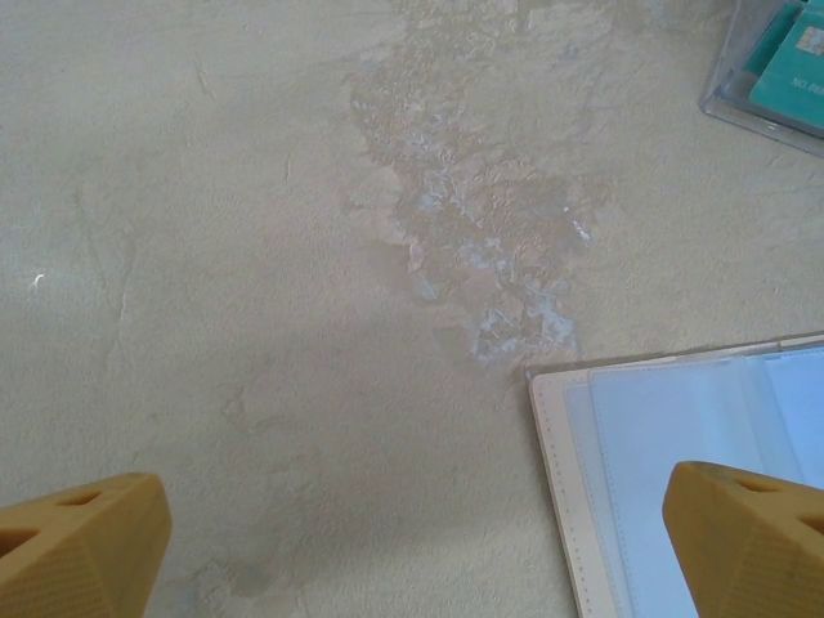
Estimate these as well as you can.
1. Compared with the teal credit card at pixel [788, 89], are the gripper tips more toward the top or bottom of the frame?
bottom
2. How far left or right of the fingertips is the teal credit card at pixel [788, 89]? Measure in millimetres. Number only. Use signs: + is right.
+165
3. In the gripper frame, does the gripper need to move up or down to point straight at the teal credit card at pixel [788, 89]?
up
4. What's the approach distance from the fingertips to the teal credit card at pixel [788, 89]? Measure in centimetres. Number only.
16.9
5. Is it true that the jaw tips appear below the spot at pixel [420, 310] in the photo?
yes
